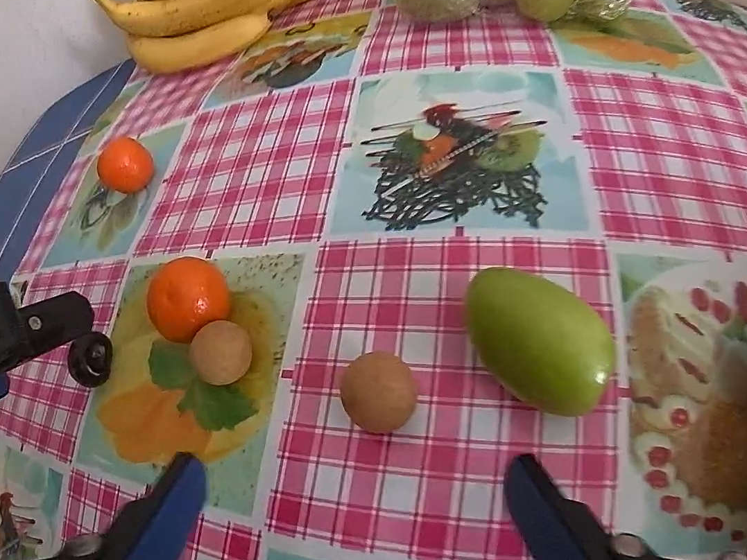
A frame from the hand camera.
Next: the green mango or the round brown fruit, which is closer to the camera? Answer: green mango
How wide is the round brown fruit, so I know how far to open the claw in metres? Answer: 0.027
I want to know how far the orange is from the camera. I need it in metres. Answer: 0.162
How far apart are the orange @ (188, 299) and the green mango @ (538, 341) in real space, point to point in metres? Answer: 0.130
